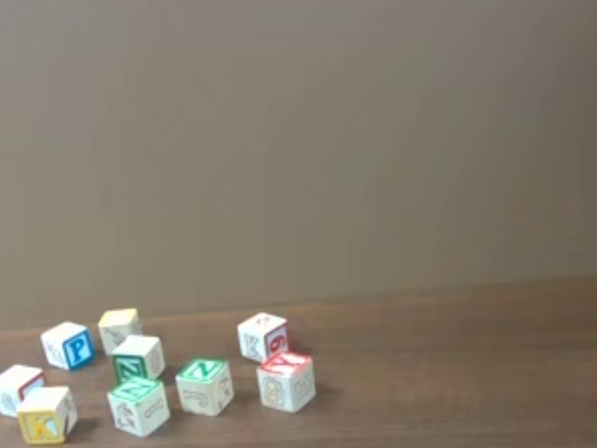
Test: the bird cube located at x=204, y=382 width greater than 20 mm?
Answer: Yes.
Set the gripper width for the large white cube located at x=138, y=400: how wide is it (millimetres)? A rough figure will do.
Answer: ~40 mm.
Measure how far the large white cube located at x=138, y=400 and the bird cube located at x=204, y=382 are from each other. In millimetres, please. A rough figure will do.
Answer: ~48 mm.
